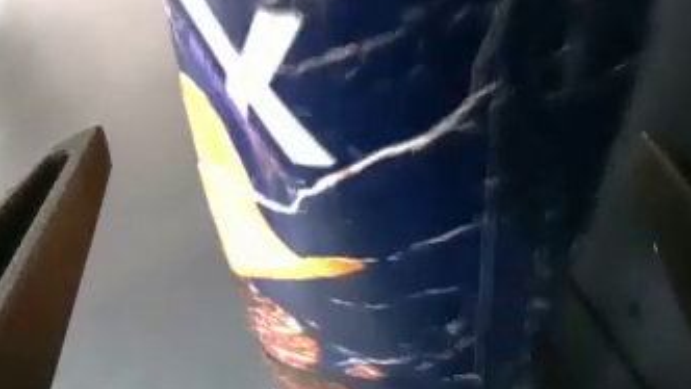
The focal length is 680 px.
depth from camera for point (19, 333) From where the picture was taken, point (19, 333) is about 86 mm away.
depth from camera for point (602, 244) From where the picture was taken, point (602, 244) is about 166 mm away.
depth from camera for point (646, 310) From where the picture was taken, point (646, 310) is about 158 mm away.
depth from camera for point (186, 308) From where the picture was taken, point (186, 308) is about 197 mm away.
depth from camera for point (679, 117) From where the picture was taken, point (679, 117) is about 117 mm away.
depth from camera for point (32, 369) From where the picture was taken, point (32, 369) is about 91 mm away.
